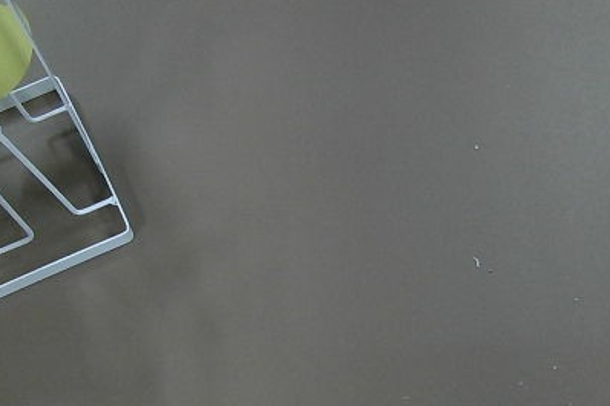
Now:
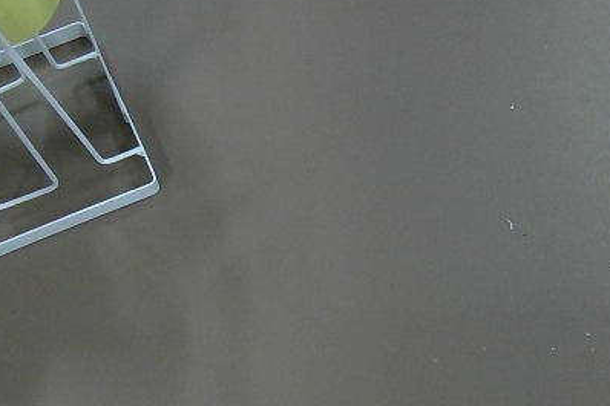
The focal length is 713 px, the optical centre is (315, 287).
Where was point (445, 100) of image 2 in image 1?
[411, 142]
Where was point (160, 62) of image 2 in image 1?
[132, 112]
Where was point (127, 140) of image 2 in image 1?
[102, 189]
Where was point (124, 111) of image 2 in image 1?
[98, 161]
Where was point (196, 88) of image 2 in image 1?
[169, 136]
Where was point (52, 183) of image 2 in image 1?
[28, 235]
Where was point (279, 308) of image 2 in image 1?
[253, 351]
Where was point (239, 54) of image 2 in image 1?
[210, 102]
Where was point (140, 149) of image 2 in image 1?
[114, 199]
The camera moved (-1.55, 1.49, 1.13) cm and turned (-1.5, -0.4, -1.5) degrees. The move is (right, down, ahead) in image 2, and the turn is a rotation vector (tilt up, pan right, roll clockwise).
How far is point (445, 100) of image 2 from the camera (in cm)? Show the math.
In image 1: (411, 142)
Lens distortion: small
With the camera's turn undone = (411, 142) rotated by (1.5, 0.4, 1.5) degrees = (421, 125)
Disparity in y = 125 - 100 = 25 px
Pixels from centre = 125 - 287 = -162 px
Depth = (focal length · move down - pixels from centre · move ahead) / disparity = (713 · 1.49 - (-162) · 1.13) / 25 = (1062.37 - (-183.06)) / 25 = 1245.43 / 25 = 49.8 cm
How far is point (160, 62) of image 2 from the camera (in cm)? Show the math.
In image 1: (132, 112)
Lens distortion: small
With the camera's turn undone = (132, 112) rotated by (1.5, 0.4, 1.5) degrees = (141, 88)
Disparity in y = 88 - 62 = 26 px
Pixels from centre = 88 - 287 = -199 px
Depth = (focal length · move down - pixels from centre · move ahead) / disparity = (713 · 1.49 - (-199) · 1.13) / 26 = (1062.37 - (-224.87)) / 26 = 1287.24 / 26 = 49.5 cm
